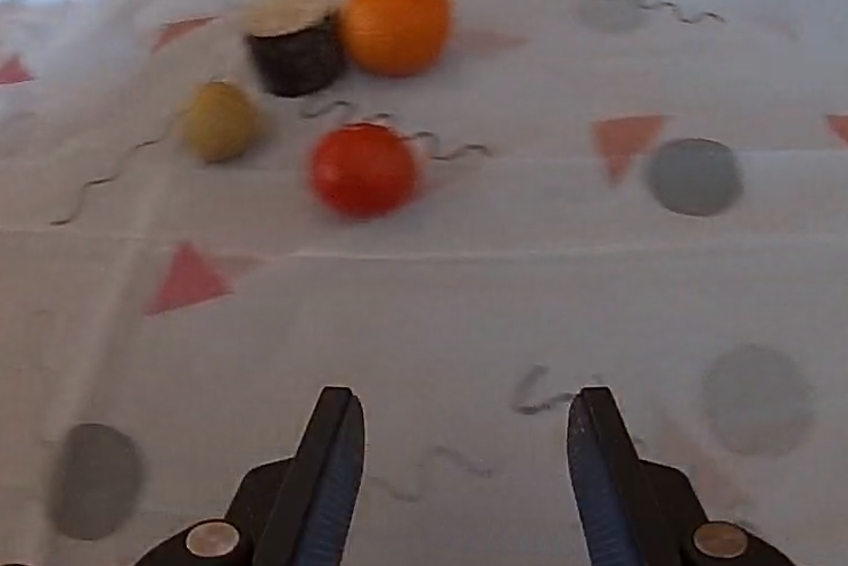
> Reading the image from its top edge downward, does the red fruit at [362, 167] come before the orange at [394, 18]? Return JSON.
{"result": "no"}
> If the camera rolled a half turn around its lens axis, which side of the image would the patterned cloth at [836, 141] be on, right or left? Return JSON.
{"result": "left"}
